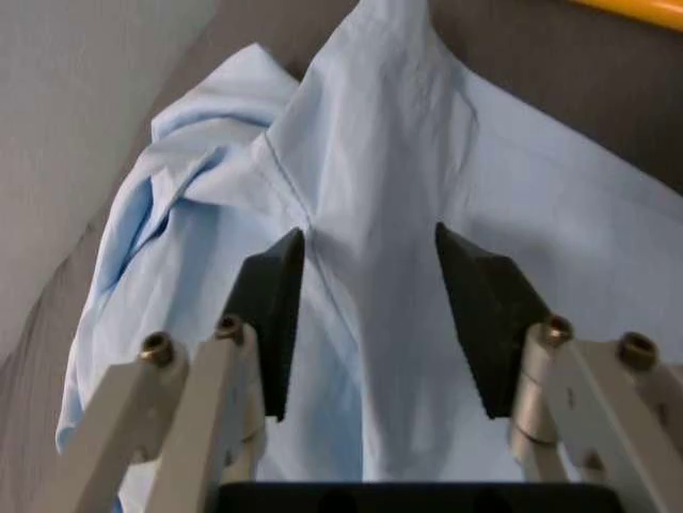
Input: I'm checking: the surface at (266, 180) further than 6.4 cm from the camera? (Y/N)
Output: Y
